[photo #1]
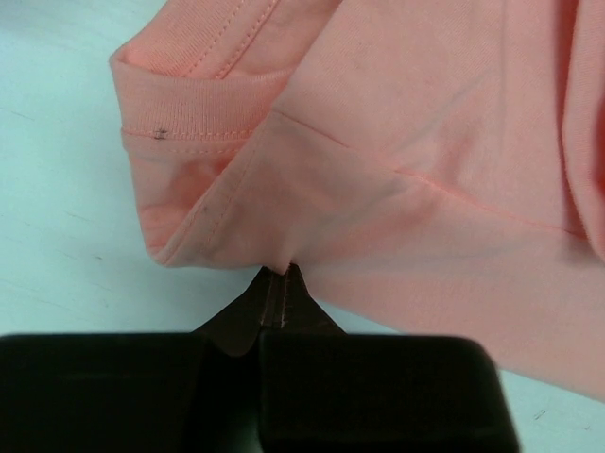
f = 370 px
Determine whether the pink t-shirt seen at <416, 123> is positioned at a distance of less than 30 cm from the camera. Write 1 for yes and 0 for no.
1

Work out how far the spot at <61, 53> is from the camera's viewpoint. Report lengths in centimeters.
12.4 cm.

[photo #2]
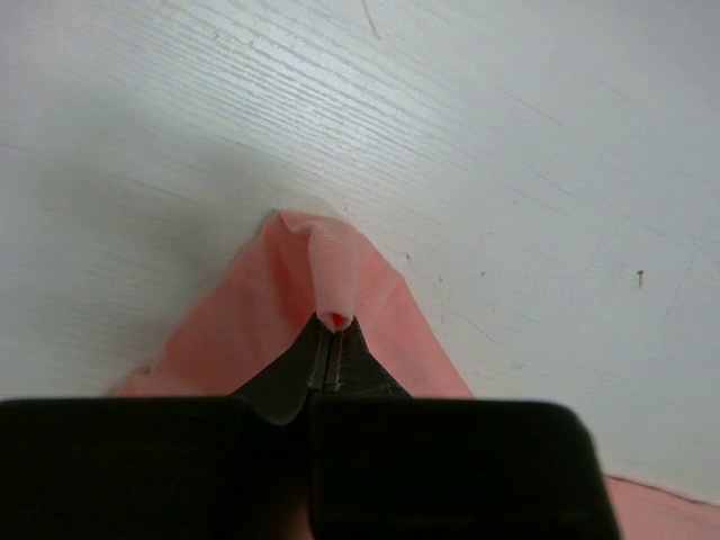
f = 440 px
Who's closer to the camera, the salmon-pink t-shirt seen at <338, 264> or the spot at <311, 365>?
Closer: the spot at <311, 365>

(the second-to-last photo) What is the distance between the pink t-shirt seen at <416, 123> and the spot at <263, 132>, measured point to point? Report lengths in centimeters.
5.4 cm or so.

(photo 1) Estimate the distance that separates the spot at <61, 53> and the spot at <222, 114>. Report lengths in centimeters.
The distance is about 5.8 cm.

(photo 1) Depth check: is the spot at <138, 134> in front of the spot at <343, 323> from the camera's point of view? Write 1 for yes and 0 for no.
1

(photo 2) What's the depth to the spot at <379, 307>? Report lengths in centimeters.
18.2 cm from the camera.

